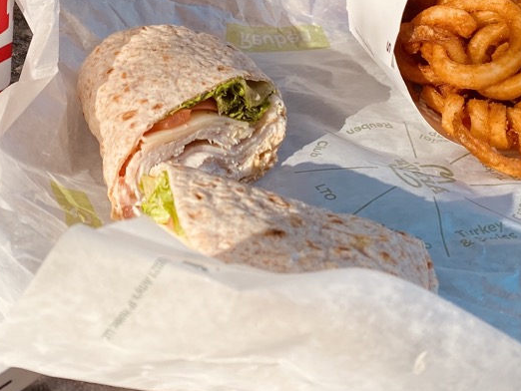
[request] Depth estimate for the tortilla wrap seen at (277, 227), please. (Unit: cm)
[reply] The tortilla wrap seen at (277, 227) sits about 54.4 cm away.
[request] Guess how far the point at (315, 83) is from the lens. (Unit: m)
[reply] 0.733 m or so.
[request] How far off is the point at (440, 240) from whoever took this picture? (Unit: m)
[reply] 0.617 m or so.
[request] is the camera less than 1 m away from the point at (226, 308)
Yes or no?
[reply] Yes.
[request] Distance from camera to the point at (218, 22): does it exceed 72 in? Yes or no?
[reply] No.
